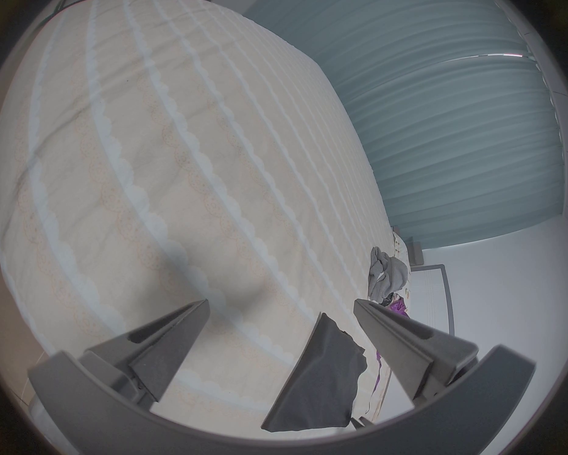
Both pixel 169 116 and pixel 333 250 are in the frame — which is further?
pixel 333 250

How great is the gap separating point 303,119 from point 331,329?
1.530ft

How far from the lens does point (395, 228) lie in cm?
150.0

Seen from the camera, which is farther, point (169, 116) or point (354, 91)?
point (354, 91)

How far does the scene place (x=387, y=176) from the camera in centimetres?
128.5

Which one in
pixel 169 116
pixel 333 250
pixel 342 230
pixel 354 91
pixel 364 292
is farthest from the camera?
pixel 354 91

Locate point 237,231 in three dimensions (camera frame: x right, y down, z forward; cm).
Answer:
(-5.2, 0.4, 17.0)

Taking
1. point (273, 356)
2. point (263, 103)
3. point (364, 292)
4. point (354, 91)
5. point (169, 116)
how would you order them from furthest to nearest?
point (354, 91) > point (364, 292) > point (263, 103) > point (273, 356) > point (169, 116)

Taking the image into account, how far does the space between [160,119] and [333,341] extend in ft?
1.350

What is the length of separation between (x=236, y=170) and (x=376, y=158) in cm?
151.3

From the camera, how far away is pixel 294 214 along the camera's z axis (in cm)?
24.8

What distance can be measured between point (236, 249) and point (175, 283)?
0.230 feet

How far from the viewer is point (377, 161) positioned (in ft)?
4.151

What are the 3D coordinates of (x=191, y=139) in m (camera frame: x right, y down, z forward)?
(-0.100, -0.095, 0.143)

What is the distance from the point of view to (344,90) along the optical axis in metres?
1.044

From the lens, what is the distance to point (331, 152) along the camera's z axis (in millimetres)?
431

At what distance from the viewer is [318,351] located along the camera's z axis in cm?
21.3

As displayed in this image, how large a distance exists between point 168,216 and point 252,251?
0.096 metres

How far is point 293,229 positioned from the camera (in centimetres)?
24.1

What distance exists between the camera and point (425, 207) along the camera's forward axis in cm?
122.0

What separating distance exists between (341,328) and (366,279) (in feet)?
0.708

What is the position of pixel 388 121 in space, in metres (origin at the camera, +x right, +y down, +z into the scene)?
(0.887, -0.892, 1.024)
